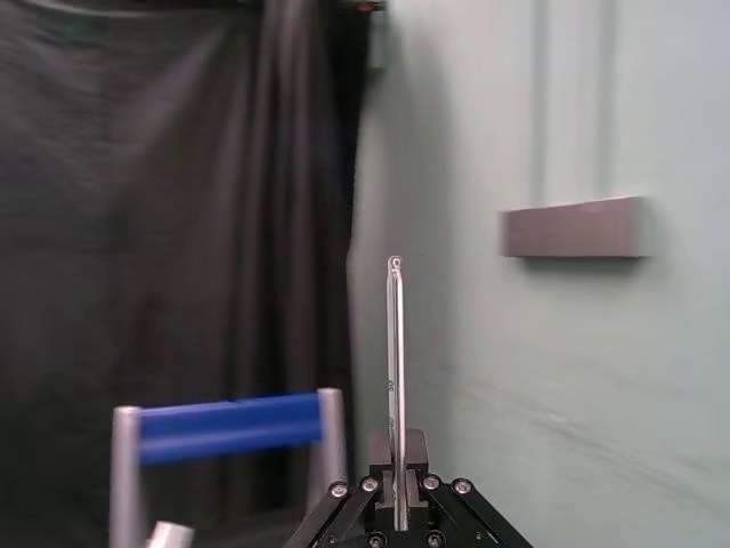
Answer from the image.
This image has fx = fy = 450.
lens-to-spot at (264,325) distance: 1157mm
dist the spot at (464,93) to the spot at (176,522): 1305mm
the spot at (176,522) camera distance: 1186mm
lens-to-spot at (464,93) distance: 1009mm
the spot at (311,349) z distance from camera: 1004mm
